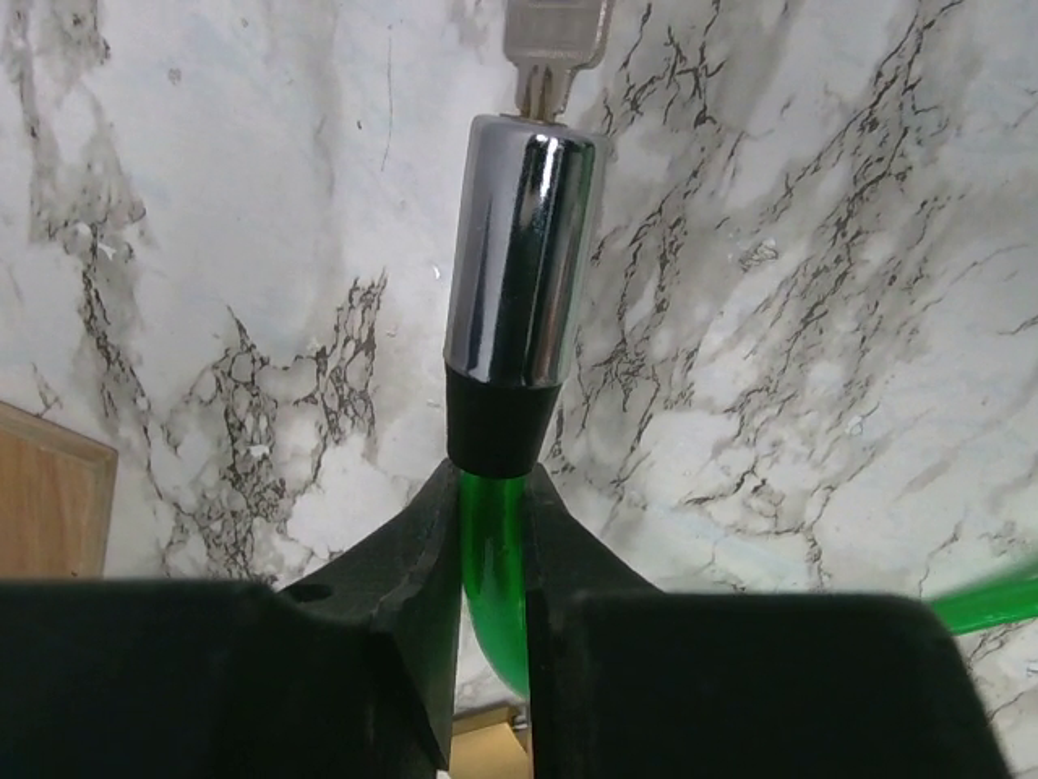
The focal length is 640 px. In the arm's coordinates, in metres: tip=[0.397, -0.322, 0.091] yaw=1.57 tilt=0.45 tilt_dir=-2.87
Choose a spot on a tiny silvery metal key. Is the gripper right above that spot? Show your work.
Tiny silvery metal key: at (553, 36)
Spot straight below the gripper: (496, 477)
Offset right in the image: about 0.014 m
Offset up in the image: about 0.088 m
Image right, in the arm's axes = (cos(yaw), sin(yaw)) = (cos(1.57), sin(1.57)) = (0.001, 1.000)
Image up, in the arm's axes = (-sin(yaw), cos(yaw)) = (-1.000, 0.001)
Move = offset right * image right + offset up * image up = 0.014 * (0.001, 1.000) + 0.088 * (-1.000, 0.001) = (-0.088, 0.014) m
Goal = tip + move = (0.397, -0.322) + (-0.088, 0.014) = (0.309, -0.308) m
Distance to move = sqrt((-0.088)^2 + 0.014^2) = 0.089 m
Lined up (within 0.02 m)? 0.089 >= 0.02, so no
